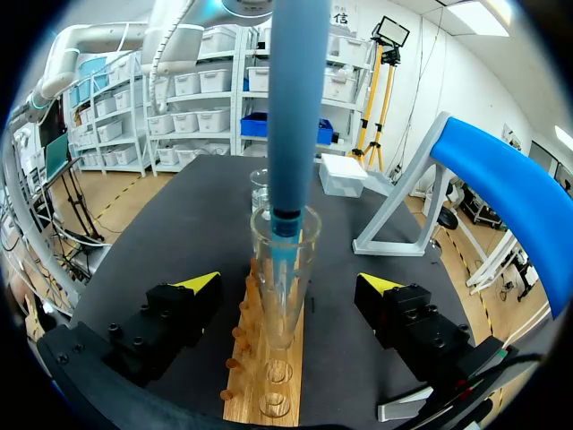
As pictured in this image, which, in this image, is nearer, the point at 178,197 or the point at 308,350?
the point at 308,350

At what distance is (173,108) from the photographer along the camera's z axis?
1.91 metres

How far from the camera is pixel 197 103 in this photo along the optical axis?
189.4 cm

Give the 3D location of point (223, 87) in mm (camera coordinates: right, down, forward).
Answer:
(-644, -1173, 1457)

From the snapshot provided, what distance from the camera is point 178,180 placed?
46.8 centimetres

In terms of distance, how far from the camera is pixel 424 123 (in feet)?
6.11

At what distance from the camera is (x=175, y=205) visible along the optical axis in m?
0.38

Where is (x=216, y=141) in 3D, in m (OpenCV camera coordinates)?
(-0.872, -0.794, 2.004)

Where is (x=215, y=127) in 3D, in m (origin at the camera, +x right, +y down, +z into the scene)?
(-0.749, -0.817, 1.656)

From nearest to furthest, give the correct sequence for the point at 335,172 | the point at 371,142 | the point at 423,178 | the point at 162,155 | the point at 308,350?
1. the point at 308,350
2. the point at 335,172
3. the point at 371,142
4. the point at 162,155
5. the point at 423,178

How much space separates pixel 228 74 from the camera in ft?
4.68

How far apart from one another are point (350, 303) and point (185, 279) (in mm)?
248

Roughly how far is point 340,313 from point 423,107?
2.69m

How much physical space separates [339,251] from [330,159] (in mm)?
283

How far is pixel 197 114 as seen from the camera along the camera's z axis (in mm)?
1556

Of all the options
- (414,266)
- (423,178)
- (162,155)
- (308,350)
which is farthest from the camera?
(423,178)

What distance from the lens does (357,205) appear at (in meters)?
0.45

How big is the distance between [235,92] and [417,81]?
216.6cm

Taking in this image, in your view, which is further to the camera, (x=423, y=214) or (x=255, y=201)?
(x=423, y=214)

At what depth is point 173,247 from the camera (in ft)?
0.94

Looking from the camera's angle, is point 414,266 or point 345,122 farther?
point 345,122

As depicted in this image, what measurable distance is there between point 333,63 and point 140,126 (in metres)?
2.67

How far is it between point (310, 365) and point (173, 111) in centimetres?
280.9
